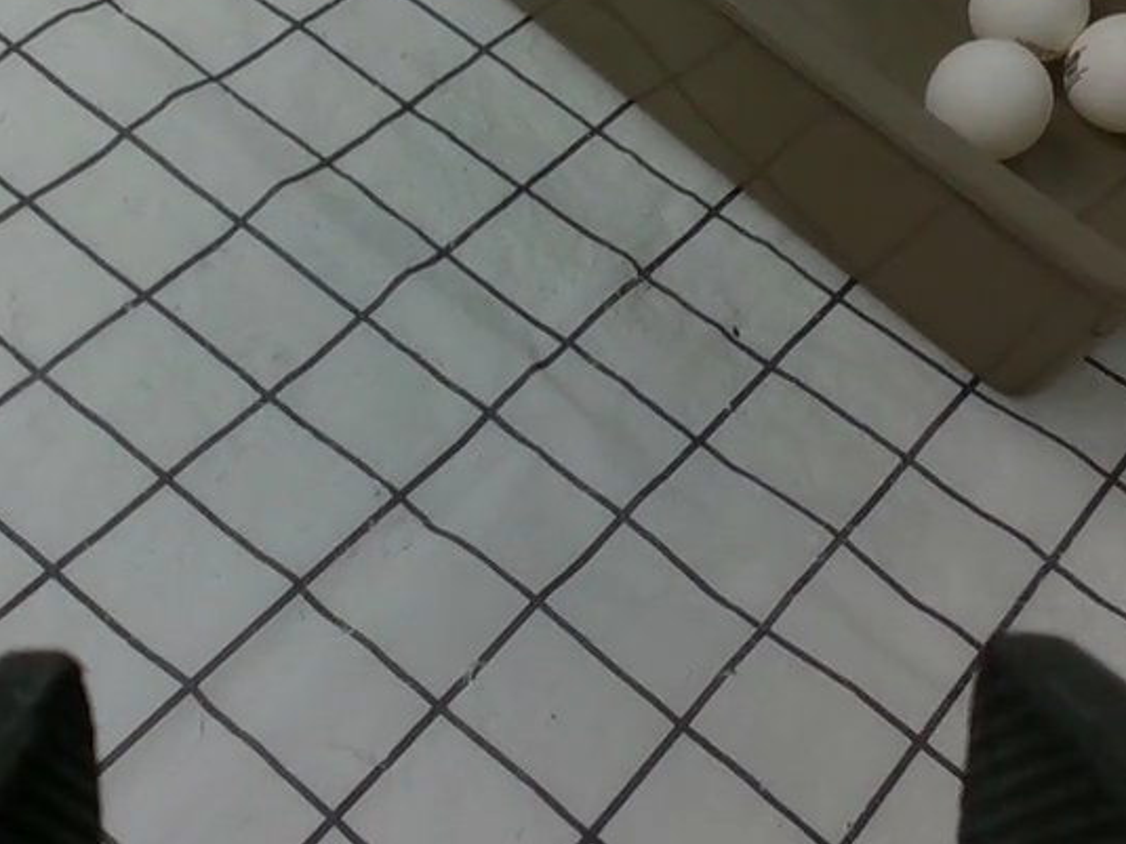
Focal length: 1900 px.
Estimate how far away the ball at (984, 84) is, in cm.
62.3
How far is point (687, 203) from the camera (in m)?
0.601
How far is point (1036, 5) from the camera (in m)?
0.647
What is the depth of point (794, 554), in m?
0.521
